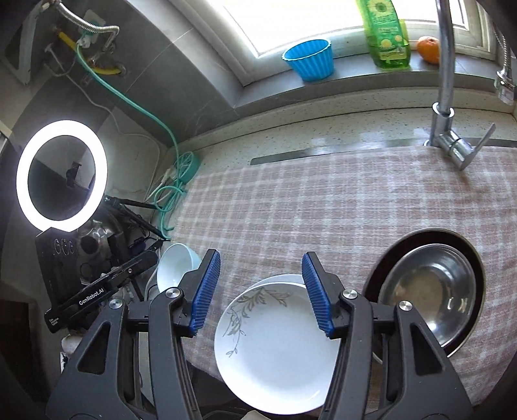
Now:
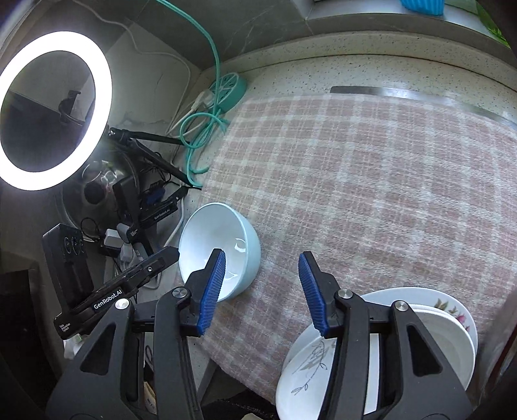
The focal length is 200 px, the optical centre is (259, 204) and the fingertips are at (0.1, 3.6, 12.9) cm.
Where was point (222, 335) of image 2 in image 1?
[202, 344]
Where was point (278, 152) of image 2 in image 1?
[214, 211]
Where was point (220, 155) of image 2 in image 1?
[181, 216]
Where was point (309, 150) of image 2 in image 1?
[230, 208]
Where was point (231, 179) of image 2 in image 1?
[189, 231]
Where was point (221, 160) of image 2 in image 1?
[182, 219]
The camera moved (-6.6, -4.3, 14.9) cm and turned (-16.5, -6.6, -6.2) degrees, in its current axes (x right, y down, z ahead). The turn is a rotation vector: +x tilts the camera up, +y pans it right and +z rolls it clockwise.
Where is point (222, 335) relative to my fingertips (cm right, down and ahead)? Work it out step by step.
In image 1: (202, 344)
Lens distortion: too large to triangulate
Estimated depth ~ 23.6 cm
Right of the camera ~ -5.3 cm
Down from the camera ~ 18.7 cm
From the fingertips = (right, down, depth) - fingertips = (-5.3, 18.7, 23.6) - (0.1, 3.6, 12.9) = (-5.4, 15.1, 10.7) cm
Would the fingertips close on that exact spot? no
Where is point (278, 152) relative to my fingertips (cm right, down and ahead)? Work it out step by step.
In image 1: (214, 211)
Lens distortion: small
With the camera's turn undone = (214, 211) rotated by (16.5, 6.6, 6.2) degrees = (239, 149)
Shift in x = 239 - 278 = -39 px
Pixels from centre = 239 - 259 = -20 px
Depth = (focal length * move right - pixels from centre * move ahead) / shift = (200 * (-6.6) - (-20) * 14.9) / (-39) = (-1320 - (-298)) / (-39) = -1022 / (-39) = 26.2 cm
Right of the camera ~ 2.6 cm
Down from the camera ~ -7.1 cm
From the fingertips = (right, down, depth) - fingertips = (2.6, -7.1, 26.2) - (0.1, 3.6, 12.9) = (2.5, -10.7, 13.3) cm
Would the fingertips close on that exact spot? no
